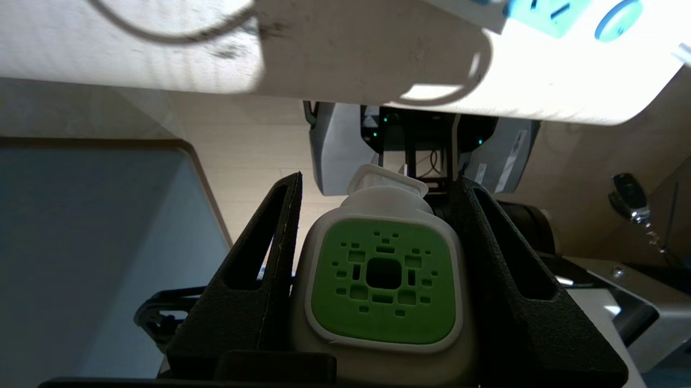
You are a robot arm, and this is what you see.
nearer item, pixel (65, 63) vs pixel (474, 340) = pixel (474, 340)
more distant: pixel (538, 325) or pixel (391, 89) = pixel (391, 89)
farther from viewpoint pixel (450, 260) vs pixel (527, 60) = pixel (527, 60)
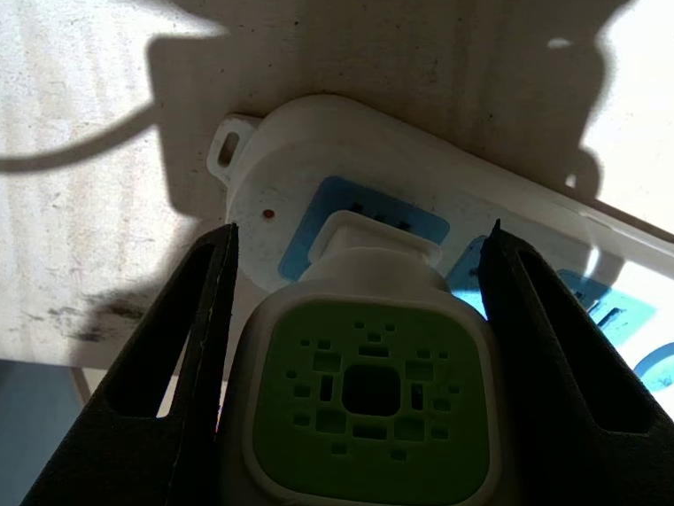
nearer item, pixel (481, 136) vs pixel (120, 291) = pixel (481, 136)
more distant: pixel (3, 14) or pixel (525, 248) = pixel (3, 14)
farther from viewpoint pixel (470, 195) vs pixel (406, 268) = pixel (470, 195)
